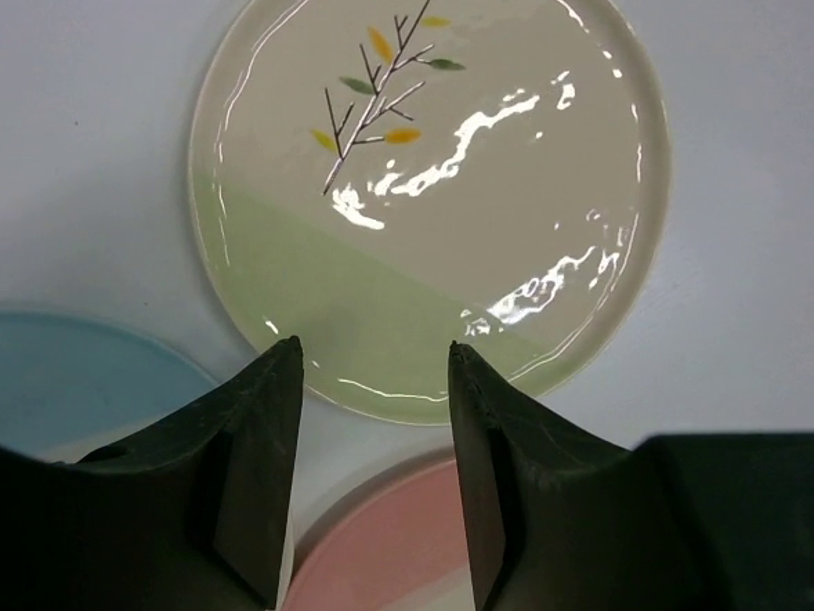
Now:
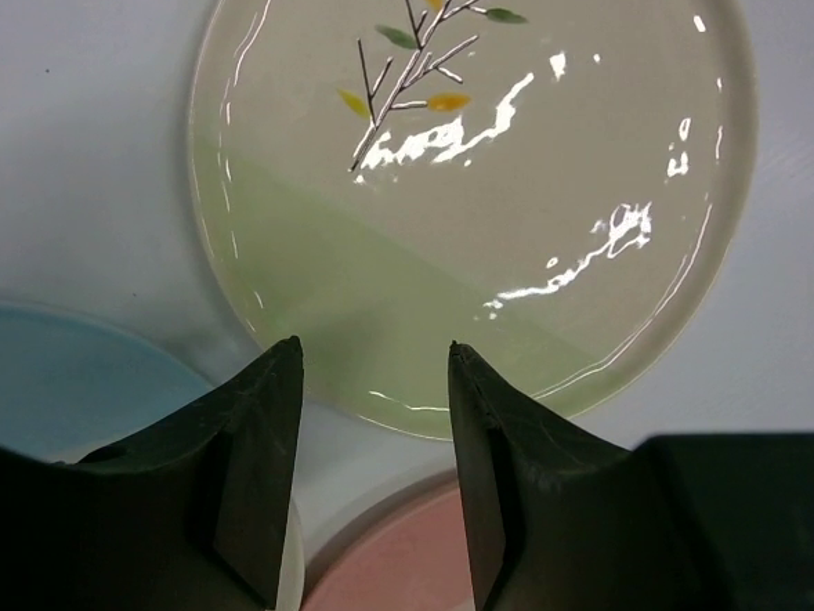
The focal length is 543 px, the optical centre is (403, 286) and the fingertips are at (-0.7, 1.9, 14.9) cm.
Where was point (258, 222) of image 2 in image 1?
[246, 238]
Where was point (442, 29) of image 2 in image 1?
[395, 77]
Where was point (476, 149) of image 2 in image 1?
[429, 176]
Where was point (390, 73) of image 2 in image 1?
[352, 115]
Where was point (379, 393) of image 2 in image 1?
[355, 382]
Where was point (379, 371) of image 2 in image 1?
[357, 363]
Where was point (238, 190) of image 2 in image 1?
[229, 212]
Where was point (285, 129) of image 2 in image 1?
[267, 162]
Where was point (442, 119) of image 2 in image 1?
[398, 151]
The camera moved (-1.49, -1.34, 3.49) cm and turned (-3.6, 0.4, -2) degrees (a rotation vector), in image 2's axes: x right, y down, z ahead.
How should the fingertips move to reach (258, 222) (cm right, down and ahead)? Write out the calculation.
Match in image 1: (246, 238)
Lens distortion: small
Without the rotation = (246, 238) rotated by (3.6, -0.4, 2) degrees = (243, 198)
Disparity in y = 198 - 222 = -24 px
Pixels from centre = 198 - 286 = -88 px
Depth = (focal length · move down - pixels from centre · move ahead) / disparity = (543 · (-1.34) - (-88) · 3.49) / (-24) = (-727.62 - (-307.12)) / (-24) = -420.5 / (-24) = 17.5 cm
Right of the camera = (x - centre x) · depth / focal length = (258 - 403) · 17.5 / 543 = -4.7 cm
Down from the camera = (y - centre y) · depth / focal length = (222 - 286) · 17.5 / 543 = -2.1 cm
From the fingertips = (right, down, depth) - fingertips = (-4.7, -2.1, 17.5) - (-0.7, 1.9, 14.9) = (-4.0, -4.0, 2.6) cm
Between the fingers? no
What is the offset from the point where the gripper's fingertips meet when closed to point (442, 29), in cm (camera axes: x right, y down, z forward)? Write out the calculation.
Match in image 1: (395, 77)
Lens distortion: small
Without the rotation = (395, 77) rotated by (3.6, -0.4, 2) degrees = (399, 37)
Disparity in x = 399 - 442 = -43 px
Pixels from centre = 399 - 403 = -4 px
Depth = (focal length · move right - pixels from centre · move ahead) / disparity = (543 · (-1.49) - (-4) · 3.49) / (-43) = (-809.07 - (-13.96)) / (-43) = -795.11 / (-43) = 18.5 cm
Right of the camera = (x - centre x) · depth / focal length = (442 - 403) · 18.5 / 543 = 1.3 cm
Down from the camera = (y - centre y) · depth / focal length = (29 - 286) · 18.5 / 543 = -8.8 cm
From the fingertips = (right, down, depth) - fingertips = (1.3, -8.8, 18.5) - (-0.7, 1.9, 14.9) = (2.0, -10.7, 3.6) cm
Between the fingers? no
